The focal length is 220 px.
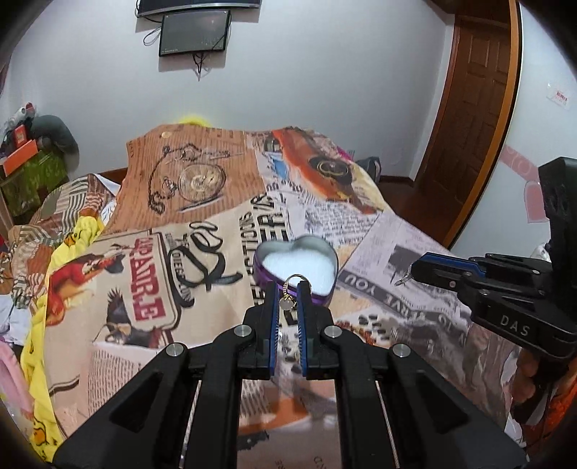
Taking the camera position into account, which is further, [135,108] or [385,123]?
[385,123]

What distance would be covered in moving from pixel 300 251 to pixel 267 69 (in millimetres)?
1343

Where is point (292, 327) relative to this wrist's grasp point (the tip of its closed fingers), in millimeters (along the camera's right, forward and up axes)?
(4, 79, -61)

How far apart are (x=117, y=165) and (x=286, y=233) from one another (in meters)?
1.515

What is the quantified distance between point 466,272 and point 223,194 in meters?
0.495

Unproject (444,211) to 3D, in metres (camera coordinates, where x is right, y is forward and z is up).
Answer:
(1.441, 1.691, 0.193)

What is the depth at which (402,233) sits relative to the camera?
366 millimetres

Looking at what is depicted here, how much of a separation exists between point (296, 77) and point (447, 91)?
56.82 inches

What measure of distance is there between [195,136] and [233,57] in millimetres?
868

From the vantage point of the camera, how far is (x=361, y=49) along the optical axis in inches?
44.14

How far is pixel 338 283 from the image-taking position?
272 mm

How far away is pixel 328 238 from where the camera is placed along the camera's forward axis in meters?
0.336

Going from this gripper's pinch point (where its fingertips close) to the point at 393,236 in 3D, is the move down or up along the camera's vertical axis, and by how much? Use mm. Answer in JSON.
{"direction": "up", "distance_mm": 28}

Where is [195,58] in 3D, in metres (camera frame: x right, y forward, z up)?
(-0.553, 0.920, 1.026)

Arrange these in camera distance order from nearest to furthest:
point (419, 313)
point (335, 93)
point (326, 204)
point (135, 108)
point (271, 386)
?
point (271, 386), point (419, 313), point (326, 204), point (135, 108), point (335, 93)

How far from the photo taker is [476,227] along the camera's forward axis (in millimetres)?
892

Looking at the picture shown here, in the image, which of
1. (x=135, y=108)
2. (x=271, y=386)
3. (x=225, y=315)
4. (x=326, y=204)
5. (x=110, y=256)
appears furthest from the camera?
(x=135, y=108)

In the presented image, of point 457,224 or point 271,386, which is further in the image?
point 457,224

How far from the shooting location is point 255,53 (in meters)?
1.015

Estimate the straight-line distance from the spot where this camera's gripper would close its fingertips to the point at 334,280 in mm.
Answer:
111

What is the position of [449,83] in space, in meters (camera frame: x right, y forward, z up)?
(1.474, 1.274, 1.369)

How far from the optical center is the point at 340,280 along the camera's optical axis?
275 mm

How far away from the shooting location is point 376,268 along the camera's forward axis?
0.958 ft

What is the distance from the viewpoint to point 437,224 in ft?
5.284

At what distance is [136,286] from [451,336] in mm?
381

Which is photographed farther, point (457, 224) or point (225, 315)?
point (457, 224)

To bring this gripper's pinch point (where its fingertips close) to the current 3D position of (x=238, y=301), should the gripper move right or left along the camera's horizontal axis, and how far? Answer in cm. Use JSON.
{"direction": "left", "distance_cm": 5.3}
